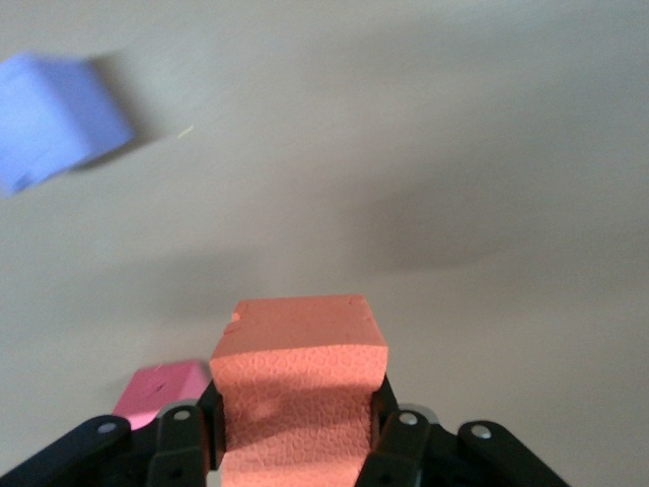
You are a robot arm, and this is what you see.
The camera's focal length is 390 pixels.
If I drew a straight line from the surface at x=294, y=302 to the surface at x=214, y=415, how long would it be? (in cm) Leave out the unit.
6.1

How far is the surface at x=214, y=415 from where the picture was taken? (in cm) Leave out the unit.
12.2

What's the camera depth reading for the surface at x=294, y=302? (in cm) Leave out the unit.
17.1

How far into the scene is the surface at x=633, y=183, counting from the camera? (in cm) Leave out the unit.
30.2

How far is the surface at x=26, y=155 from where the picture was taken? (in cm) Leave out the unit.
22.7

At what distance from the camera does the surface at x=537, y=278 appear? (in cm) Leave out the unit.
33.5

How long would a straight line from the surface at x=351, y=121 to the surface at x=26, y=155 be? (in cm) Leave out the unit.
20.2

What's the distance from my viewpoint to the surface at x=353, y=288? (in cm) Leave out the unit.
33.4

